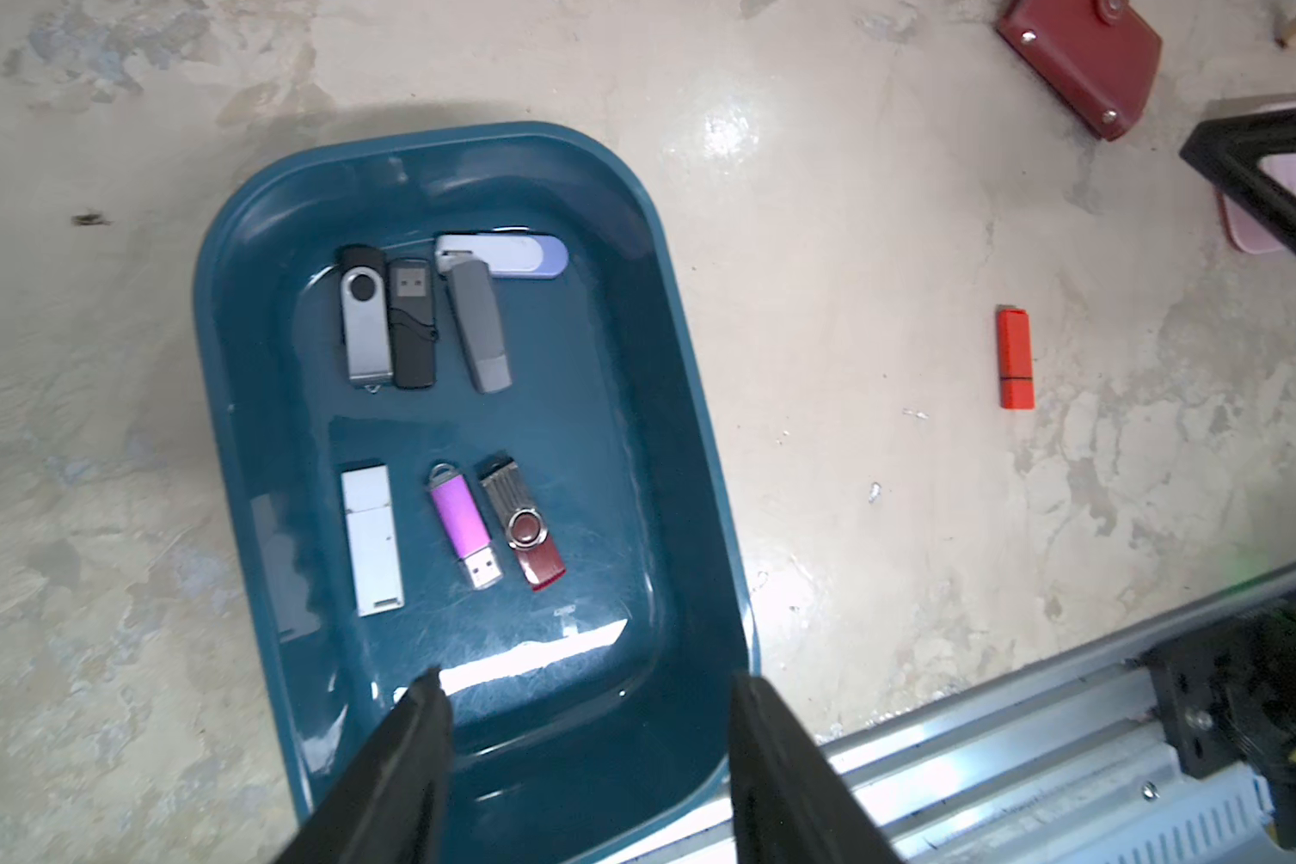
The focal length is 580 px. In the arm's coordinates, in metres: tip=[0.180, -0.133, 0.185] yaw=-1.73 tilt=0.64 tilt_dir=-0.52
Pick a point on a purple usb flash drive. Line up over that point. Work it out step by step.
Purple usb flash drive: pixel (451, 494)
Going straight down, the gripper lands at: (502, 550)
Gap right in the image ≈ -0.023 m
Gap up in the image ≈ 0.025 m
Image right, in the arm's axes = (cos(yaw), sin(yaw)) = (cos(-1.73), sin(-1.73)) = (-0.159, -0.987)
Image up, in the arm's axes = (-sin(yaw), cos(yaw)) = (0.987, -0.159)
Move = gap right × image right + gap up × image up = -0.023 × (-0.159, -0.987) + 0.025 × (0.987, -0.159) = (0.028, 0.019) m
Target = tip + move = (0.180, -0.133) + (0.028, 0.019) = (0.208, -0.114) m
Distance to move = √(0.028² + 0.019²) = 0.034 m
Lined up to begin with (within 0.02 m)? 0.034 ≥ 0.02, so no
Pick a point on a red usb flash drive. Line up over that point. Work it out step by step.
Red usb flash drive: pixel (1013, 319)
Going straight down, the gripper lands at: (502, 550)
Gap right in the image ≈ 0.293 m
Gap up in the image ≈ 0.112 m
Image right, in the arm's axes = (cos(yaw), sin(yaw)) = (cos(-1.73), sin(-1.73)) = (-0.159, -0.987)
Image up, in the arm's axes = (-sin(yaw), cos(yaw)) = (0.987, -0.159)
Move = gap right × image right + gap up × image up = 0.293 × (-0.159, -0.987) + 0.112 × (0.987, -0.159) = (0.064, -0.307) m
Target = tip + move = (0.180, -0.133) + (0.064, -0.307) = (0.244, -0.440) m
Distance to move = √(0.064² + (-0.307)²) = 0.314 m
Lined up to begin with (within 0.02 m)? 0.314 ≥ 0.02, so no
